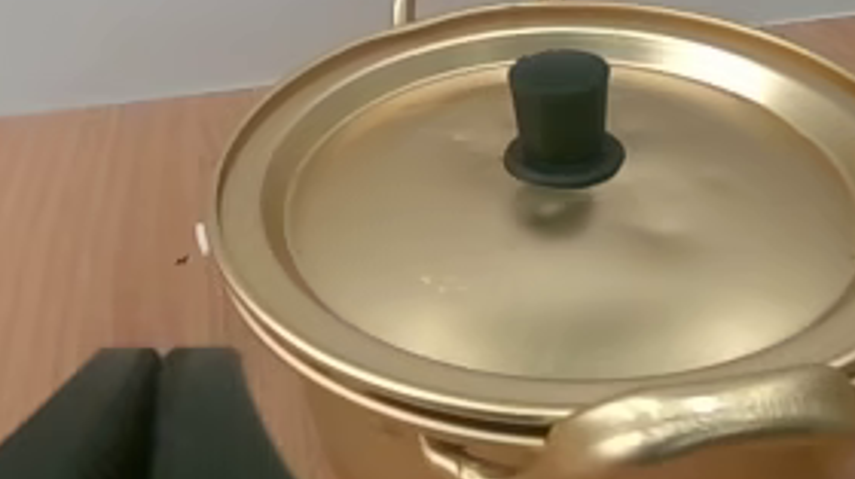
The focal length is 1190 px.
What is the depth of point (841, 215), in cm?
26.3
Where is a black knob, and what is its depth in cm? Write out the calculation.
Location: (560, 111)
Edge pixels: (564, 50), (564, 187)
Apparent size = 187 - 50 = 137 px
Actual size ~ 3.2 cm
Depth = focal length * actual size / apparent size = 1190 * 3.2 / 137 = 27.8 cm
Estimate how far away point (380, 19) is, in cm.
48.7
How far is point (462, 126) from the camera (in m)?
0.31
